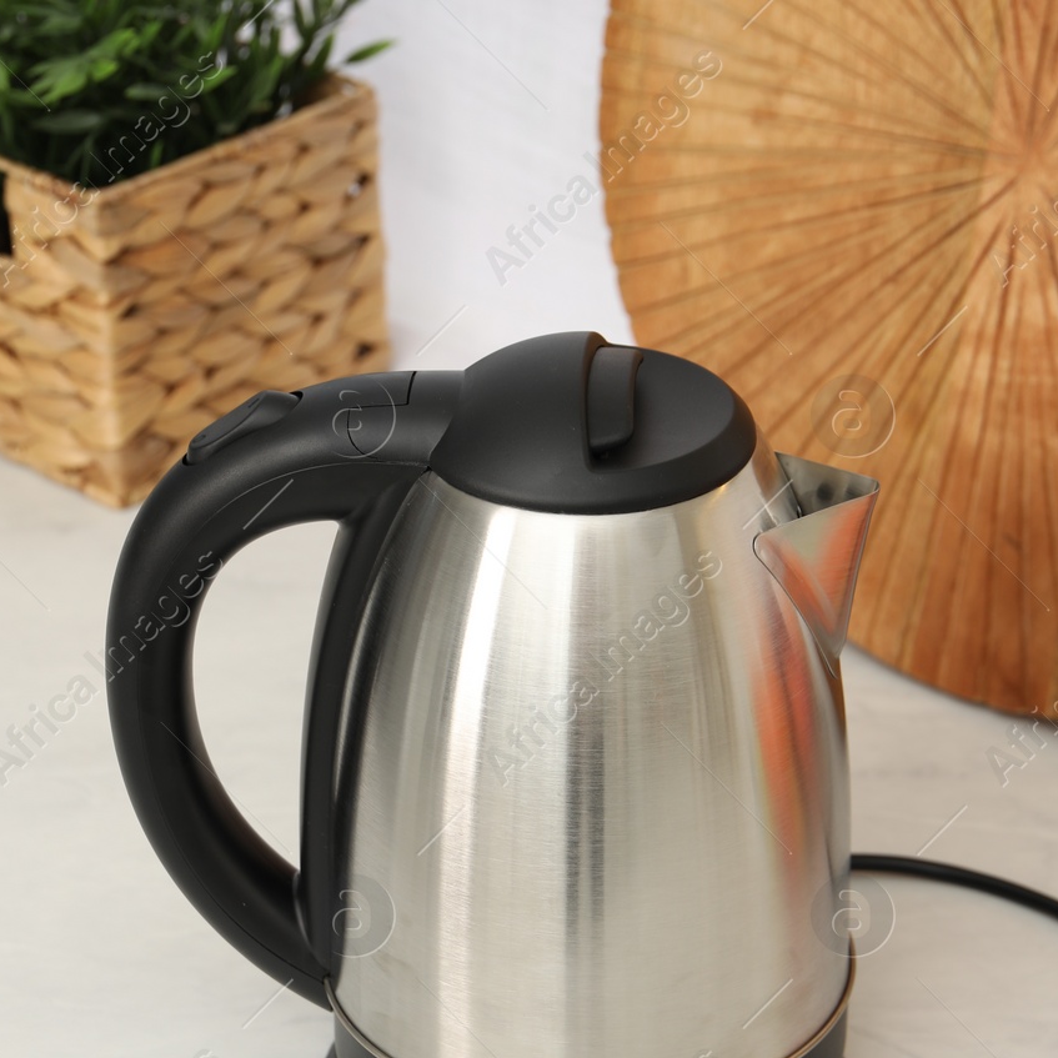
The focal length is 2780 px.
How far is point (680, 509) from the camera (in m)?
0.684
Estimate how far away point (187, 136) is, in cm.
105.7
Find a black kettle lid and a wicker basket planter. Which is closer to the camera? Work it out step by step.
Black kettle lid: pixel (590, 426), depth ≈ 68.6 cm
Wicker basket planter: pixel (119, 289), depth ≈ 102.7 cm
Compare the depths: 68.6 < 102.7
Answer: black kettle lid
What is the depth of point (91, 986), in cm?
84.3
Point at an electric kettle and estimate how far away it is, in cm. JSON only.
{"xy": [532, 782], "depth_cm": 69.3}
